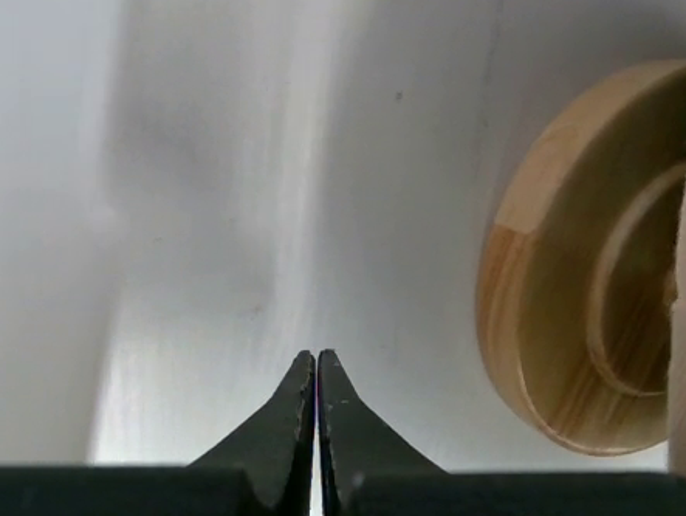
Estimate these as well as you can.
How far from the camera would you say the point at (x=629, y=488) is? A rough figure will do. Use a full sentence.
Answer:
The camera sees the point at (x=629, y=488) at a depth of 3 cm.
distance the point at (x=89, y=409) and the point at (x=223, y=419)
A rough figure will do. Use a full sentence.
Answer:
The distance separating the point at (x=89, y=409) and the point at (x=223, y=419) is roughly 4 cm.
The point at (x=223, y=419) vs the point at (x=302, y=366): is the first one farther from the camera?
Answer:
yep
